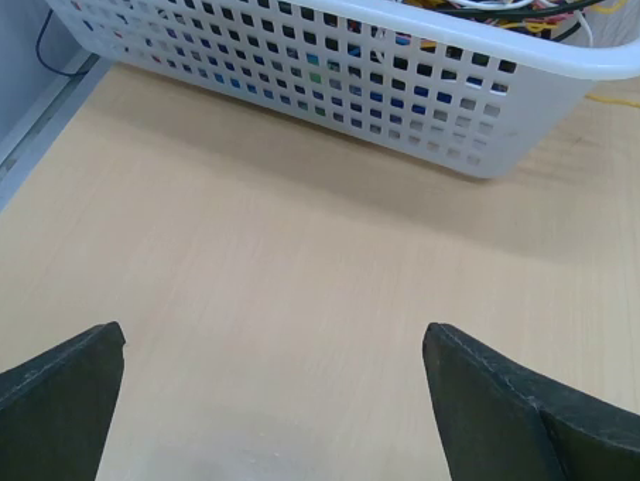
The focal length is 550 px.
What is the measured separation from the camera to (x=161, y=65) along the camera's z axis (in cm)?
31.7

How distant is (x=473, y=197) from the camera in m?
0.291

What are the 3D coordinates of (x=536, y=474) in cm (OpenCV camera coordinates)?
(3.3, 3.5, 8.2)

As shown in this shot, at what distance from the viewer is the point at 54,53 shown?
0.372 meters

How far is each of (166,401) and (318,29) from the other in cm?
16.5

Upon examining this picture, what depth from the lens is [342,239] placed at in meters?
0.273

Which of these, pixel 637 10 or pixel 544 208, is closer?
pixel 637 10

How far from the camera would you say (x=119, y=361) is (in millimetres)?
145

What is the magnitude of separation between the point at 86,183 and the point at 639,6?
10.37 inches

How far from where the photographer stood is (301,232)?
0.903 feet

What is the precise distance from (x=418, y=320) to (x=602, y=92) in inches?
7.91

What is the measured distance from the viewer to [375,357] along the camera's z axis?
9.33 inches

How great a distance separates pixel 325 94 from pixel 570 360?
0.542 ft

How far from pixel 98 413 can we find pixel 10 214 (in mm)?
193

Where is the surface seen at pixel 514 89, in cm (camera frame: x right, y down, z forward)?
(7.5, -5.7, 21.8)

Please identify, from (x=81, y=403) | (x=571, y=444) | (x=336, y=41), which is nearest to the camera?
(x=571, y=444)

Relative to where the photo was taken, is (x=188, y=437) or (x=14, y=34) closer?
(x=188, y=437)

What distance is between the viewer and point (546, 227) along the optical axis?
281mm

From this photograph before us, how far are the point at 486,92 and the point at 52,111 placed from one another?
264 mm

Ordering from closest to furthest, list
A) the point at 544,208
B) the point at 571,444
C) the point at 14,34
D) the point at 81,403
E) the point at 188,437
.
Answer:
the point at 571,444
the point at 81,403
the point at 188,437
the point at 544,208
the point at 14,34

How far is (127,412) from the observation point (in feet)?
0.718

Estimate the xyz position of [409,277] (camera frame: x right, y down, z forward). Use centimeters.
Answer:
(4.1, 1.8, 26.1)

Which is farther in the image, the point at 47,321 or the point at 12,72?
the point at 12,72
